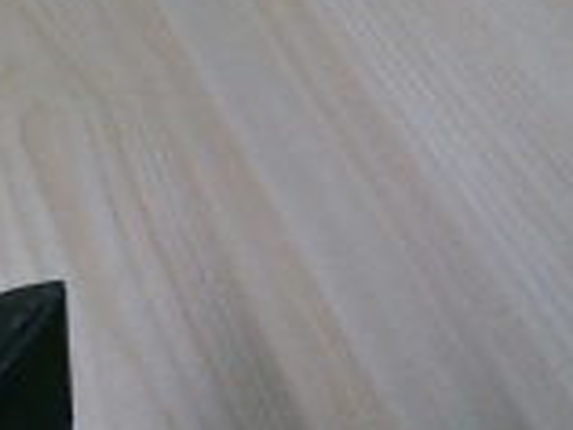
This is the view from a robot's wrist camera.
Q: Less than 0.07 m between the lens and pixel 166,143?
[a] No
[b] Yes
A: a
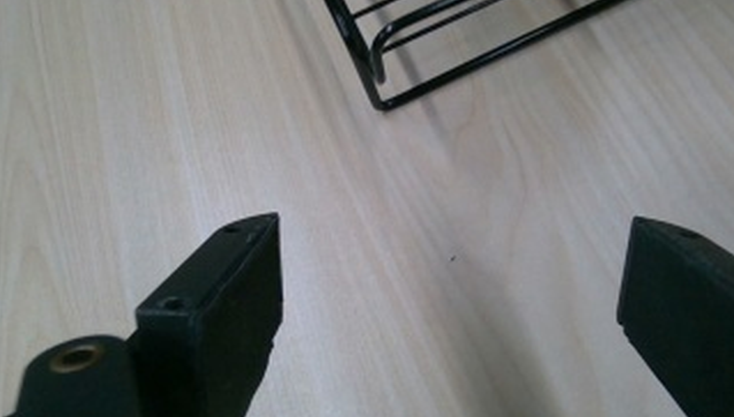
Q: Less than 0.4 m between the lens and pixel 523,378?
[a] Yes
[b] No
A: a
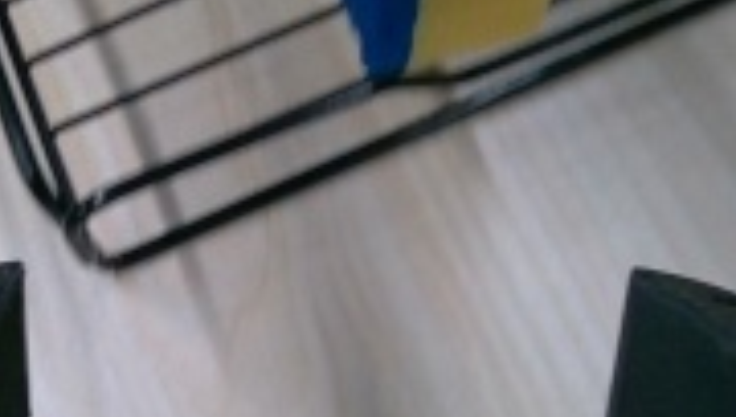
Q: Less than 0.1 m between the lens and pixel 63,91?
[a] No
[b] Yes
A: a
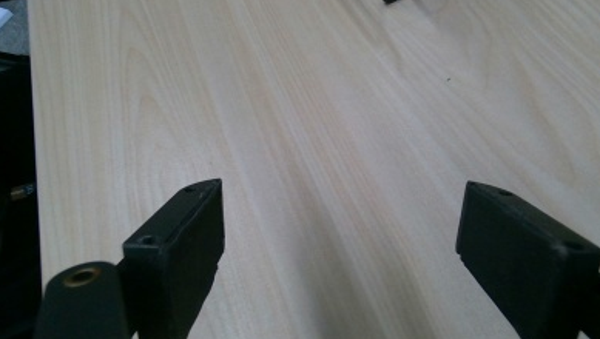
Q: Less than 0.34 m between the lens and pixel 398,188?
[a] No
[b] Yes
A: b
